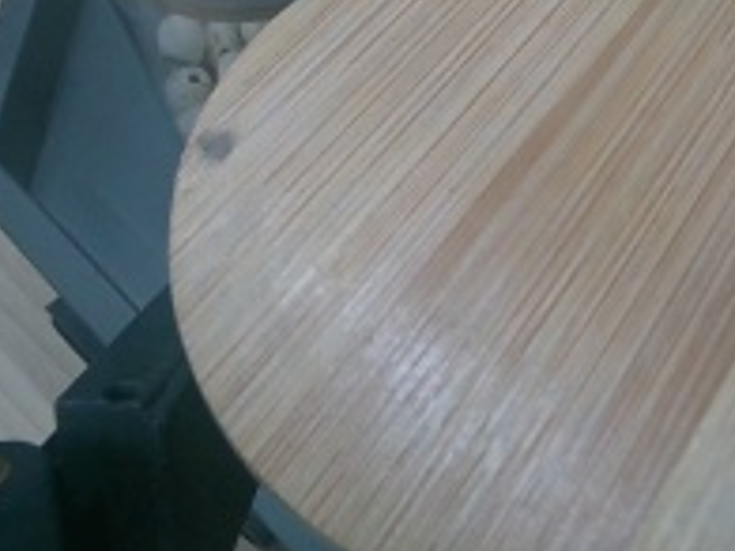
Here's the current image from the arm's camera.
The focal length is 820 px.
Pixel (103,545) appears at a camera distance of 0.070 m.
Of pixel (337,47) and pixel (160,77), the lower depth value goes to pixel (337,47).
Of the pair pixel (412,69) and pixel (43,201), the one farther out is pixel (43,201).
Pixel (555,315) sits 0.049 m from the camera.
